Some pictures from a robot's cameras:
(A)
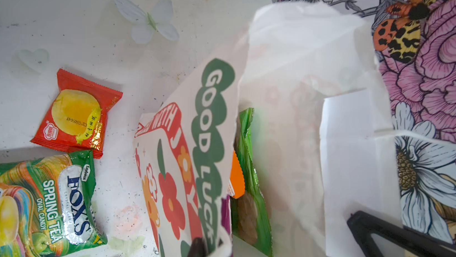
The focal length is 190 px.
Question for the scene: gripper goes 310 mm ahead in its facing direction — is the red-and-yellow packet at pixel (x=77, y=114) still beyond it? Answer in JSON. {"result": false}
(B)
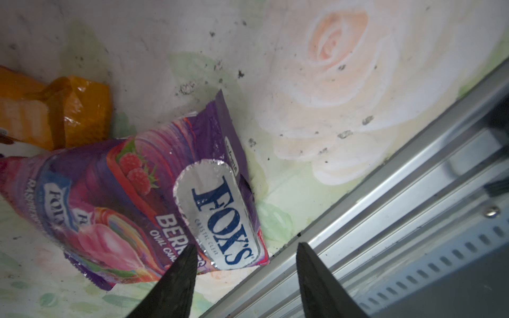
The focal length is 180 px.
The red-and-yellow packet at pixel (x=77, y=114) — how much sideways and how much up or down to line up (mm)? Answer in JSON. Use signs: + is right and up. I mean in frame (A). {"right_mm": -181, "up_mm": 2}
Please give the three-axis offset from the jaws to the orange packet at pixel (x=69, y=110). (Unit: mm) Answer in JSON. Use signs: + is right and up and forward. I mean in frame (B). {"right_mm": -98, "up_mm": 63, "forward_mm": 38}
